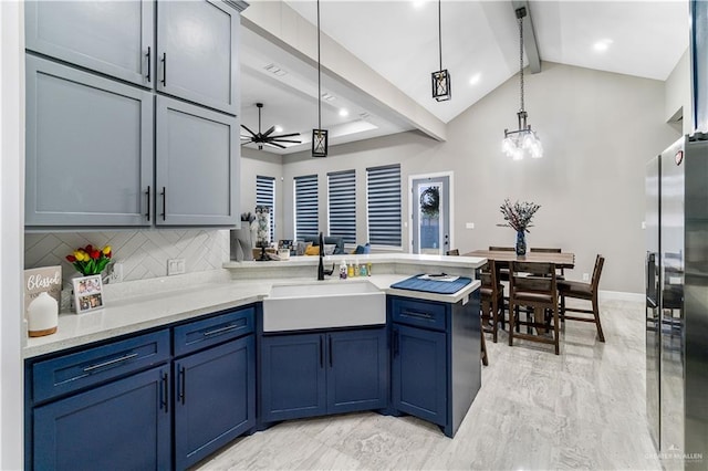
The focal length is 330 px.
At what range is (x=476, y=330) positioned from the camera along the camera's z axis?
97.7 inches

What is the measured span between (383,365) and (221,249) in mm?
1516

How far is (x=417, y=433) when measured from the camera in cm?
209

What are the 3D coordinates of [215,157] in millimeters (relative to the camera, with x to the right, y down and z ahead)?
(-896, -503, 2160)

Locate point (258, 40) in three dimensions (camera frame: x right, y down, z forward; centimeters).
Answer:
(-85, -174, 298)

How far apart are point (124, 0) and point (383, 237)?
6.14 meters

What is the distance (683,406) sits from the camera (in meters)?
1.50

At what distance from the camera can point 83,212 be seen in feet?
5.17

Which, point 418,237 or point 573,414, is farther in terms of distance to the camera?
point 418,237

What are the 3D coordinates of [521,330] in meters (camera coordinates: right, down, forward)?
(2.09, 1.18, 4.18)

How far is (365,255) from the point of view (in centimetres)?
298

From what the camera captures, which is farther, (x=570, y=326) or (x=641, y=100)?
(x=641, y=100)

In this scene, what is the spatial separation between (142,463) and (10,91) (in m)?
1.60

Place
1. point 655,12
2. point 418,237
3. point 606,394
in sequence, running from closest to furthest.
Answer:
1. point 606,394
2. point 655,12
3. point 418,237

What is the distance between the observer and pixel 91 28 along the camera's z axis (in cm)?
160

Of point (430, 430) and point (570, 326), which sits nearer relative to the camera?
point (430, 430)

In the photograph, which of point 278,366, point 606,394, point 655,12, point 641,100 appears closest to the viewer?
point 278,366

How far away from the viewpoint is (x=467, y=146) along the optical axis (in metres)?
6.36

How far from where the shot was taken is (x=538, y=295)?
3416 millimetres

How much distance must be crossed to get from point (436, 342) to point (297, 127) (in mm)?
5987

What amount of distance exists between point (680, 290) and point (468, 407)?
1.44m

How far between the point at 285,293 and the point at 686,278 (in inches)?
87.1

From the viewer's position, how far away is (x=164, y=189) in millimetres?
1881
